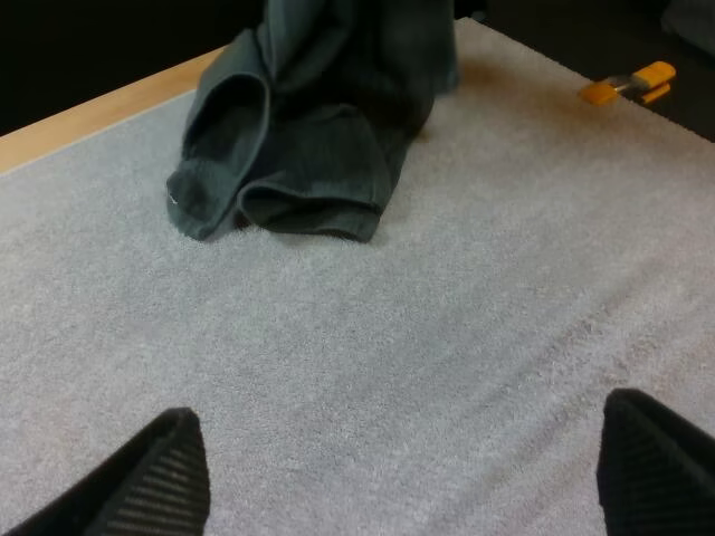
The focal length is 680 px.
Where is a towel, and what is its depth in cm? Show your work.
Pixel: (303, 145)
Endpoints: (187, 121), (426, 121)
Size in pixels = 426 - 187 = 239 px
True size ~ 21.5 cm
Depth = focal length * true size / size in pixels = 680 * 21.5 / 239 = 61.2 cm
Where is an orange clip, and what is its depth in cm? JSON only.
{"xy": [630, 84], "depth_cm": 71.1}
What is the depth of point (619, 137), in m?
0.645
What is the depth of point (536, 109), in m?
0.670
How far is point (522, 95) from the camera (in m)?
0.685
